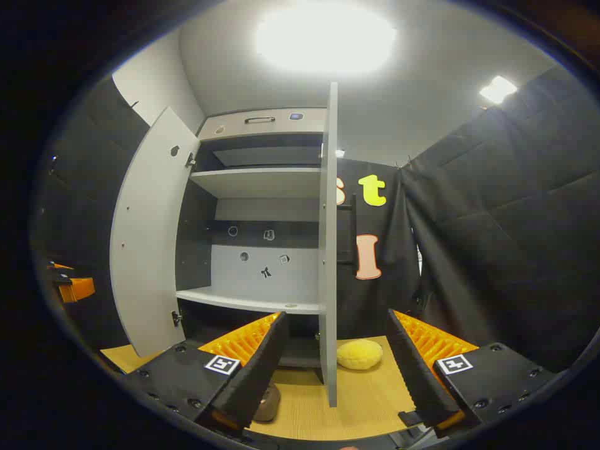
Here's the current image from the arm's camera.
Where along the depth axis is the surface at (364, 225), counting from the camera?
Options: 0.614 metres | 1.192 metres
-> 1.192 metres
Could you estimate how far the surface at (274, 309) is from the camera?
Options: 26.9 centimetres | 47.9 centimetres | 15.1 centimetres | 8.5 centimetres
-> 47.9 centimetres
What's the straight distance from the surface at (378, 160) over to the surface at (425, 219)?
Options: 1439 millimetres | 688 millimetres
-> 688 millimetres
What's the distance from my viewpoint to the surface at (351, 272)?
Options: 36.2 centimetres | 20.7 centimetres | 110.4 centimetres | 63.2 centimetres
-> 110.4 centimetres
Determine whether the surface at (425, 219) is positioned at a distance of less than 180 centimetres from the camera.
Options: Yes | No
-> Yes
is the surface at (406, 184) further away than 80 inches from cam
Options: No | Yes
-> No
